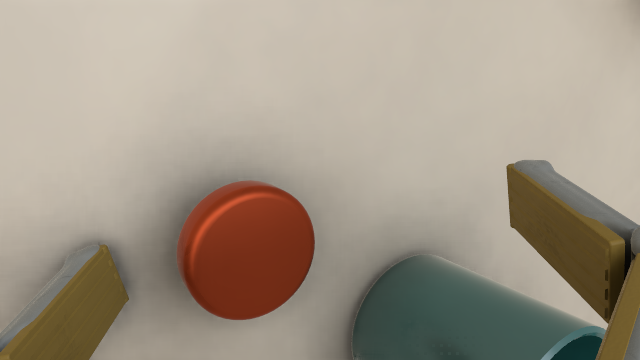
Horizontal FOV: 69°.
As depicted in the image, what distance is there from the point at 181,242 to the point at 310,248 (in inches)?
1.92

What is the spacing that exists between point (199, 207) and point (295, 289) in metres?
0.050

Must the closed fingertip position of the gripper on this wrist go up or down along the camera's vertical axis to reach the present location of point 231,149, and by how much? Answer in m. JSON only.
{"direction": "up", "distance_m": 0.032}

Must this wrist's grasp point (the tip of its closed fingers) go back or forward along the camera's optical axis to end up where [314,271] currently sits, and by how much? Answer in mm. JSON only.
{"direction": "forward", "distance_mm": 58}

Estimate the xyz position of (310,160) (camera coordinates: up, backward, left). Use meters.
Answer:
(0.009, -0.215, 0.004)

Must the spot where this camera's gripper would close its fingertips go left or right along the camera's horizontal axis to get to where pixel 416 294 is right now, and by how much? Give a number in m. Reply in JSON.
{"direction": "right", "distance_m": 0.051}

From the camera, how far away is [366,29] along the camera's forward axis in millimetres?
216

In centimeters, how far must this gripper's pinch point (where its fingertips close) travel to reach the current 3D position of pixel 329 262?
6.6

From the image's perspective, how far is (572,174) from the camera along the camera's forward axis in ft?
1.087

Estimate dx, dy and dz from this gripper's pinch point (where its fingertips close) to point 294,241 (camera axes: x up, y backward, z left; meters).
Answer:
(-0.004, -0.006, 0.006)

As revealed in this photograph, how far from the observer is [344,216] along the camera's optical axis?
9.15 inches

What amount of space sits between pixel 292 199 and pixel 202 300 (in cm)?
4.8

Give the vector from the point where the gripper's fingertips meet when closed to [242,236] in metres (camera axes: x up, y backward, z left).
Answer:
(0.000, 0.006, 0.023)

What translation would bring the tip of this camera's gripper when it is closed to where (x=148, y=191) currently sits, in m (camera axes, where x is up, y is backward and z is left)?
(0.015, -0.008, 0.062)

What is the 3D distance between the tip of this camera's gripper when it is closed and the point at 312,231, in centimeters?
1.0

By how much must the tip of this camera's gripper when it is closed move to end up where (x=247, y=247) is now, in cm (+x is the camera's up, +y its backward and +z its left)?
(-0.5, 0.4, 2.2)

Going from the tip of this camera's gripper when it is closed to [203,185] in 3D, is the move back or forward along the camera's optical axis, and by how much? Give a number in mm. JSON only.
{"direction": "forward", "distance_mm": 19}

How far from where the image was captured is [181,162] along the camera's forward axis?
184 mm

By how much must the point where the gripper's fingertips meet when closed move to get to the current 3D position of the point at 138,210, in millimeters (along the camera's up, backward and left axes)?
(8, -8, 65)

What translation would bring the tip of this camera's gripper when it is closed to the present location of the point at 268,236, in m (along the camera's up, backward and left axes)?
(-0.001, 0.000, 0.015)
